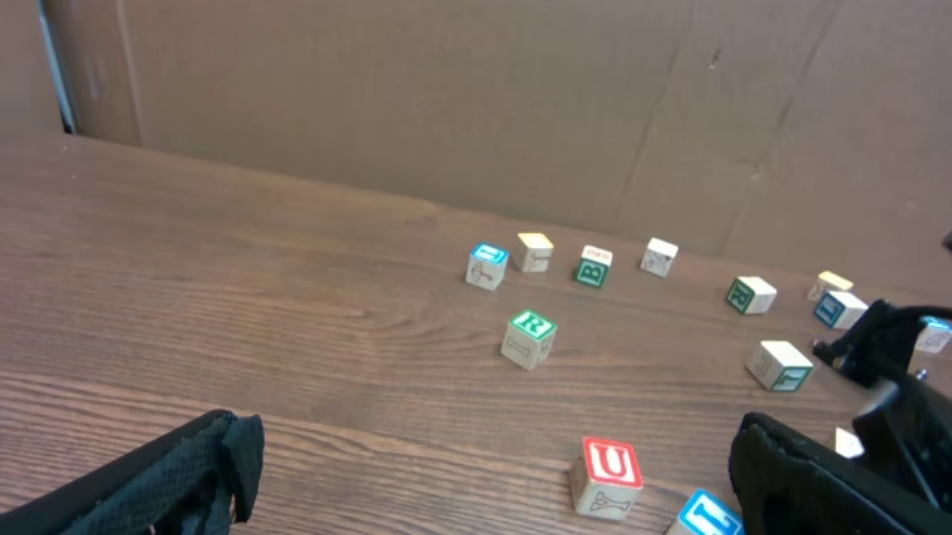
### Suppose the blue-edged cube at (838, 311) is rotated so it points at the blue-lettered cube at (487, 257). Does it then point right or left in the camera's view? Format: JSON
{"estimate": "left"}

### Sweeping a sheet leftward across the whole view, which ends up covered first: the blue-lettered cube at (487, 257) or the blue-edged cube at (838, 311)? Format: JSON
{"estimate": "the blue-edged cube"}

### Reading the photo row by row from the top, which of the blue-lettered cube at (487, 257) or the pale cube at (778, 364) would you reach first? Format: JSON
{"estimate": "the blue-lettered cube"}

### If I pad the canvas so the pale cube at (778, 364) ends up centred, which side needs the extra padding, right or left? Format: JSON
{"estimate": "right"}

